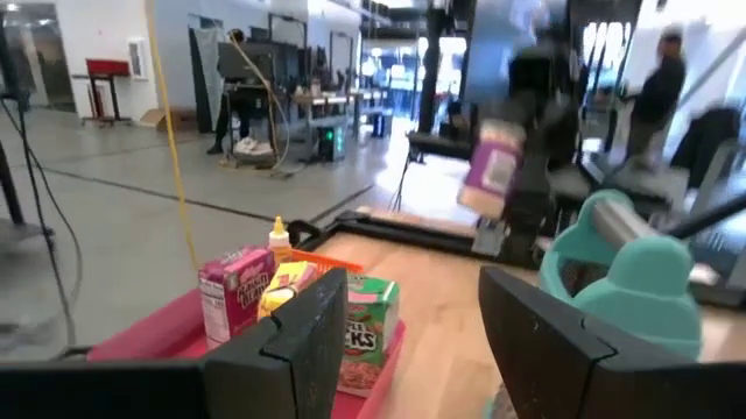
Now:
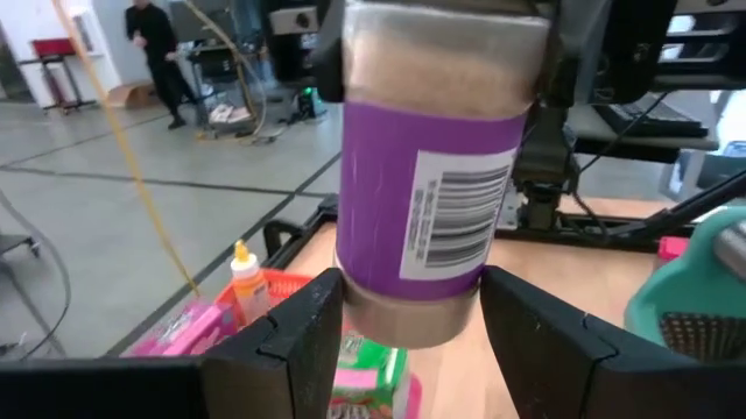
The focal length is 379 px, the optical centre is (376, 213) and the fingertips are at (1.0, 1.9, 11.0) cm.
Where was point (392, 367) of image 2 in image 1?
[388, 292]
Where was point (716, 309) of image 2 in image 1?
[591, 258]
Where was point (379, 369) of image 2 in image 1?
[378, 292]
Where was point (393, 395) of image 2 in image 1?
[386, 311]
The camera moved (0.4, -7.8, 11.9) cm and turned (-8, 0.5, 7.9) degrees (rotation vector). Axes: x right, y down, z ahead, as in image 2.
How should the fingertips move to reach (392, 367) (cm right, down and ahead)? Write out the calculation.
Same point in image 1: (388, 292)
Lens distortion: small
Corrected for the turn = (388, 292) rotated by (8, -0.5, -7.9) degrees = (391, 236)
Shift in y = 236 − 367 = -131 px
Pixels from centre = 236 − 213 = 23 px
Depth = (focal length × move down − pixels from centre × move ahead) / shift = (379 × (-7.8) − 23 × 11.9) / (-131) = (-2956.2 − 273.7) / (-131) = -3229.9 / (-131) = 24.7 cm
Right of the camera = (x − centre x) × depth / focal length = (392 − 376) × 24.7 / 379 = 1.0 cm
Down from the camera = (y − centre y) × depth / focal length = (367 − 213) × 24.7 / 379 = 10.0 cm
From the fingertips = (right, down, depth) − fingertips = (1.0, 10.0, 24.7) − (1.0, 1.9, 11.0) = (0.0, 8.1, 13.7) cm
If I closed now, would that point be between the fingertips? no
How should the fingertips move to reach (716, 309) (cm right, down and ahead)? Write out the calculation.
Same point in image 1: (591, 258)
Lens distortion: small
Corrected for the turn = (591, 258) rotated by (8, -0.5, -7.9) degrees = (587, 175)
Shift in y = 175 − 309 = -134 px
Pixels from centre = 175 − 213 = -38 px
Depth = (focal length × move down − pixels from centre × move ahead) / shift = (379 × (-7.8) − (-38) × 11.9) / (-134) = (-2956.2 − (-452.2)) / (-134) = -2504 / (-134) = 18.7 cm
Right of the camera ≈ 17.0 cm
Down from the camera ≈ 4.8 cm
From the fingertips = (right, down, depth) − fingertips = (17.0, 4.8, 18.7) − (1.0, 1.9, 11.0) = (16.0, 2.9, 7.7) cm
If I closed now, would that point be between the fingertips? no
